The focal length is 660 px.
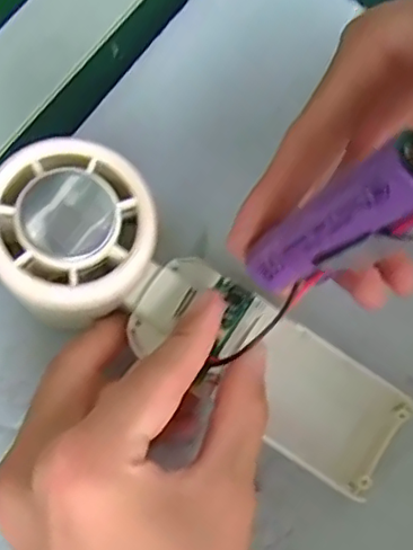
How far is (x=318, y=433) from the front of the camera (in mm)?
244

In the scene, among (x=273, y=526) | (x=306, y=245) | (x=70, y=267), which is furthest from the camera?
(x=273, y=526)

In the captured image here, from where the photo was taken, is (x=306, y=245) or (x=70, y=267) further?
(x=70, y=267)

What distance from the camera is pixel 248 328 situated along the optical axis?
25.0cm

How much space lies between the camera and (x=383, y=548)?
23.7 centimetres

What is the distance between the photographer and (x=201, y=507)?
18.6 centimetres

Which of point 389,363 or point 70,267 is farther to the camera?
point 389,363

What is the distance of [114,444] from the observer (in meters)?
0.18

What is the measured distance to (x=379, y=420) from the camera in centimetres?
24.4

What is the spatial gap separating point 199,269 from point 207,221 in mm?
55

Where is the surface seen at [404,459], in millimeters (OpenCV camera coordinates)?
(75, 70, 245)

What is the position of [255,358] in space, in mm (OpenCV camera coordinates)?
(17, 29, 222)

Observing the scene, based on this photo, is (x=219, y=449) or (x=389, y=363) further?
(x=389, y=363)

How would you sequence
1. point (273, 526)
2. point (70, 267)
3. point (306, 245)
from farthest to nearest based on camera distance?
point (273, 526)
point (70, 267)
point (306, 245)

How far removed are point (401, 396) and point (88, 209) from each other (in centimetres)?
13.1

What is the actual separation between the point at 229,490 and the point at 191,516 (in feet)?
0.05

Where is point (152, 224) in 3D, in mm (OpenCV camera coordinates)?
(-18, -16, 218)

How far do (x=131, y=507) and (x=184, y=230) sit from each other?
0.456 feet

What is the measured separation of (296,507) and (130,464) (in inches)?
3.67

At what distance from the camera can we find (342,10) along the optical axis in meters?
0.30

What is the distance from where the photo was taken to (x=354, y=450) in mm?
244

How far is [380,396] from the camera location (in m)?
0.24

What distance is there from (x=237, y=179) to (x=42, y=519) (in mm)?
173
